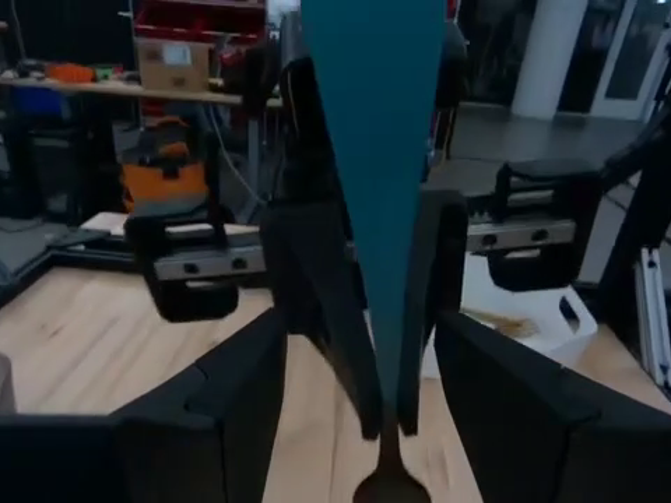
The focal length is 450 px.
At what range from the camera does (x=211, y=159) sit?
273.3 cm

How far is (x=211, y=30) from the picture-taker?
3.438 metres

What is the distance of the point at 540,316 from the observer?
52.3 cm

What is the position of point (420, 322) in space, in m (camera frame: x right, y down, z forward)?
(0.025, 0.021, 0.134)

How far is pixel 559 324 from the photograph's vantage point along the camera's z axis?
49.2 cm

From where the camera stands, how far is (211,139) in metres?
2.853

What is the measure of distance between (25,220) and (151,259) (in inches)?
118.86

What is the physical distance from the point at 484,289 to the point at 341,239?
420 mm

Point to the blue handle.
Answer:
(376, 166)

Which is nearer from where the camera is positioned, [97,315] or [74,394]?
[74,394]

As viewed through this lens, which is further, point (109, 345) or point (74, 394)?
point (109, 345)

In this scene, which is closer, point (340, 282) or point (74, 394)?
point (340, 282)

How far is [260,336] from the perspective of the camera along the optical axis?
0.087 meters

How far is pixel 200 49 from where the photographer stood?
7.902ft

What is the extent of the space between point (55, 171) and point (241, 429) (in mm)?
2913

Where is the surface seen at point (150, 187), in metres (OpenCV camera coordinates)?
(-1.012, -0.347, 2.450)

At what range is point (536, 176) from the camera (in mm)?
175

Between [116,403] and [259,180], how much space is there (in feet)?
9.135
